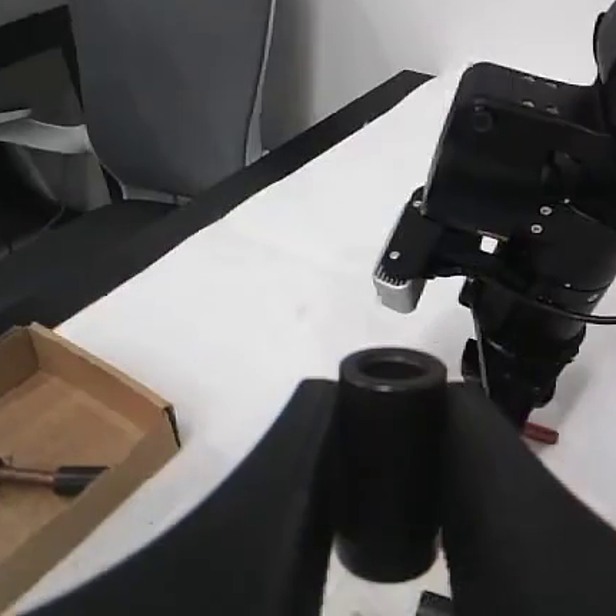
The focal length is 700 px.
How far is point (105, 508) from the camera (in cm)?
41.7
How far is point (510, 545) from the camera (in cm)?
7.1
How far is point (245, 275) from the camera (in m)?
0.604
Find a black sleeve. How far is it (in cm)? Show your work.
Pixel: (389, 462)
Endpoints: (378, 581), (393, 348)
Size in the image = √((393 − 378)² + (581 − 348)²) = 233 px
Actual size ≈ 3.7 cm
Distance from the camera = focal length × actual size / size in the image = 700 × 3.7 / 233 = 11.1 cm
